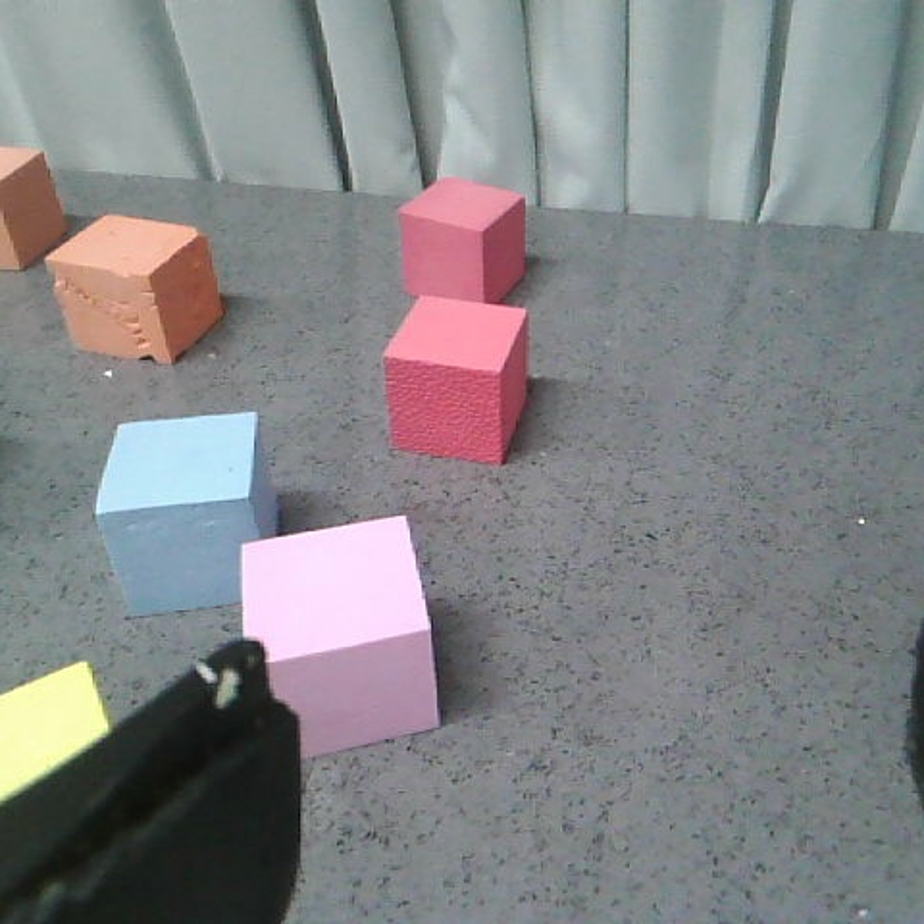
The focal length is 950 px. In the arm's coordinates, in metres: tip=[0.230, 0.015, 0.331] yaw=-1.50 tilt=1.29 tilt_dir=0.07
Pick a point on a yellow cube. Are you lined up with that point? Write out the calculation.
Yellow cube: pixel (29, 730)
Spot straight below the gripper: below the picture
Offset right in the picture ≈ -0.174 m
Offset up in the picture ≈ 0.108 m
Picture right, in the arm's axes = (cos(yaw), sin(yaw)) = (cos(-1.50), sin(-1.50)) = (0.071, -0.997)
Picture up, in the arm's axes = (-sin(yaw), cos(yaw)) = (0.997, 0.071)
Move = offset right * picture right + offset up * picture up = -0.174 * (0.071, -0.997) + 0.108 * (0.997, 0.071) = (0.095, 0.181) m
Goal = tip + move = (0.230, 0.015) + (0.095, 0.181) = (0.325, 0.196) m
Distance to move = sqrt(0.095^2 + 0.181^2) = 0.204 m
Lined up (within 0.02 m)? 0.204 >= 0.02, so no
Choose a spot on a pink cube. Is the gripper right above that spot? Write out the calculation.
Pink cube: pixel (333, 601)
Spot straight below the gripper: below the picture
Offset right in the picture ≈ -0.093 m
Offset up in the picture ≈ 0.165 m
Picture right, in the arm's axes = (cos(yaw), sin(yaw)) = (cos(-1.50), sin(-1.50)) = (0.071, -0.997)
Picture up, in the arm's axes = (-sin(yaw), cos(yaw)) = (0.997, 0.071)
Move = offset right * picture right + offset up * picture up = -0.093 * (0.071, -0.997) + 0.165 * (0.997, 0.071) = (0.158, 0.104) m
Goal = tip + move = (0.230, 0.015) + (0.158, 0.104) = (0.388, 0.119) m
Distance to move = sqrt(0.158^2 + 0.104^2) = 0.189 m
Lined up (within 0.02 m)? 0.189 >= 0.02, so no
